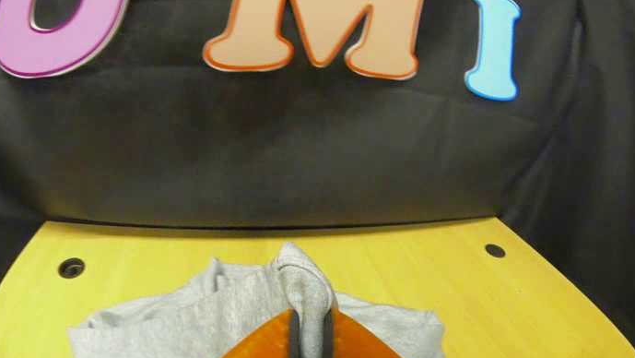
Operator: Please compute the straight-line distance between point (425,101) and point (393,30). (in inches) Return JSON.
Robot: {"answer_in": 5.9}
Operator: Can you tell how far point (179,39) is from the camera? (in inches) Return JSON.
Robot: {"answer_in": 11.9}
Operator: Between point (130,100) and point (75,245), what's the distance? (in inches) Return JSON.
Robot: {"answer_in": 11.9}
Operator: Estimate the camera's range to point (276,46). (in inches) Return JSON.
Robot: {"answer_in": 13.8}
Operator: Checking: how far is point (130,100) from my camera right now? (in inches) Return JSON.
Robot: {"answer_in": 12.7}
